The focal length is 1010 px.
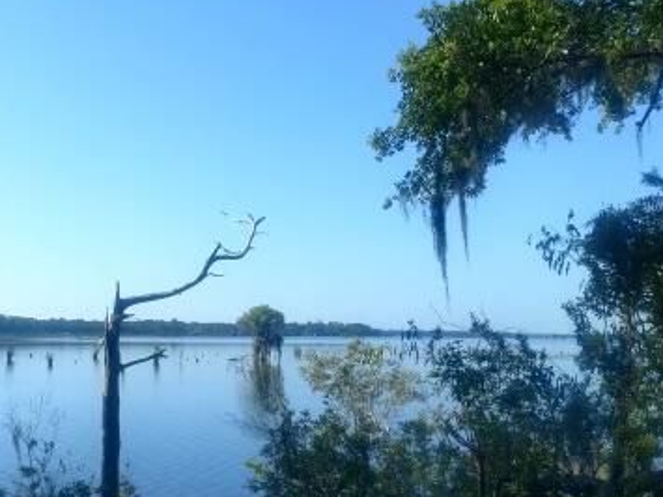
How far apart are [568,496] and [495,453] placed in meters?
0.68

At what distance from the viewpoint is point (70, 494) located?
375 inches

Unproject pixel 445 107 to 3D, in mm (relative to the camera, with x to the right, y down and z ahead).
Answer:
(941, -1171, 8597)

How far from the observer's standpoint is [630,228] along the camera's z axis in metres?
7.68

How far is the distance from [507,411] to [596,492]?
3.47ft

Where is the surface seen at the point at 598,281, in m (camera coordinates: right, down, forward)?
(2.04, 0.26, 7.97)

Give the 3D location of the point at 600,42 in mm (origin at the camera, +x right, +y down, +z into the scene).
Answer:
(2158, -1660, 8441)

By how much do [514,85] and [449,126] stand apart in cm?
64

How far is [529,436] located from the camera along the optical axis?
8.63 meters

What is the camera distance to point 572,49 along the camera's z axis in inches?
338

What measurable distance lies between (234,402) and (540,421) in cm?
3585

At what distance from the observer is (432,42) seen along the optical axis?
8.83 meters

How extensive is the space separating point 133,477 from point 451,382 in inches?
503

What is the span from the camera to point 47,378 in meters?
65.6

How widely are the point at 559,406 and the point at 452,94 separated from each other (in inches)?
107

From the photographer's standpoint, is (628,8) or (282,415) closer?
(628,8)

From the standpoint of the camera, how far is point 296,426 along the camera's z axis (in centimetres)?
1180

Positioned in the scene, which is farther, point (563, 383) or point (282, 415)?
point (282, 415)

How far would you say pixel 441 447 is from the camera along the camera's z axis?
10332 millimetres

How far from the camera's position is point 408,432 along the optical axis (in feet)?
37.2
